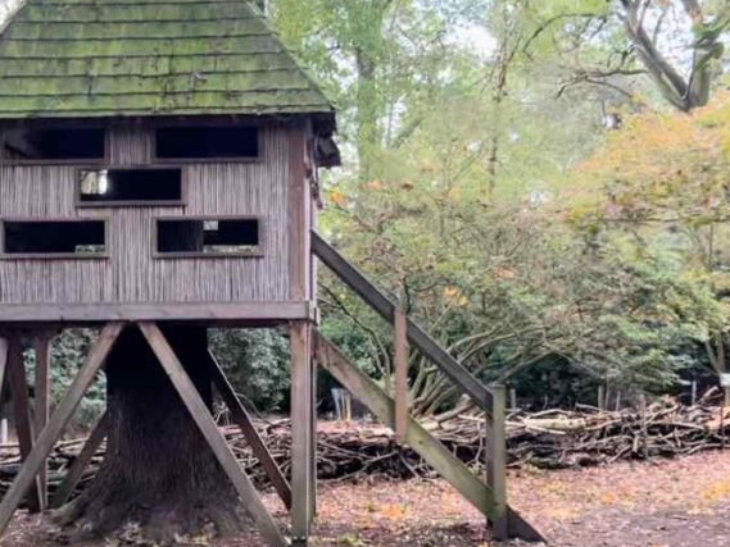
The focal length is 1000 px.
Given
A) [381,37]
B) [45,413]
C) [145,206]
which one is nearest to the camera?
[145,206]

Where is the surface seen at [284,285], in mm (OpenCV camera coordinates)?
(-750, 107, 9251)

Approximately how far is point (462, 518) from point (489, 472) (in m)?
1.38

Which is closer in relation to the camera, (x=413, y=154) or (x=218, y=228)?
(x=218, y=228)

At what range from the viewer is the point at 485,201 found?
17524 mm

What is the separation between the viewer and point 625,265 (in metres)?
17.5

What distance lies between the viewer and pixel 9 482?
11.8 metres

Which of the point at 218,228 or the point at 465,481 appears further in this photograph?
the point at 218,228

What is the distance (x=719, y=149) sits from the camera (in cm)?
1031

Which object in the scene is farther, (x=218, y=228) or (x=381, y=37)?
(x=381, y=37)

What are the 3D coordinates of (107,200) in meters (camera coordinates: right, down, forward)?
(-2.48, -0.70, 9.49)

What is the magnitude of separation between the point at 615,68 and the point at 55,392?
15910mm

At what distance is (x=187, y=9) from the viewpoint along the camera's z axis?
1004 centimetres

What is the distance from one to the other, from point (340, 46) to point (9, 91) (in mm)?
14449

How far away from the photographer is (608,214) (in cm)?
1095

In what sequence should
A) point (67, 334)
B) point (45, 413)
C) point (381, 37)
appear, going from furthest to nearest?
1. point (381, 37)
2. point (67, 334)
3. point (45, 413)

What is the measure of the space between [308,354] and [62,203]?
2.71 m

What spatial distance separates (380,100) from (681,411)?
9.41m

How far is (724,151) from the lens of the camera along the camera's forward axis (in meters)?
10.1

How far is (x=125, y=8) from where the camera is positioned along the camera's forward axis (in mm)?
9995

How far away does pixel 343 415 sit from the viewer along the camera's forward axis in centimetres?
1970

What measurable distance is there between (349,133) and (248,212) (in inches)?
573

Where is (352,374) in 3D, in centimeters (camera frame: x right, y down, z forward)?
(-13, 101, 1007)
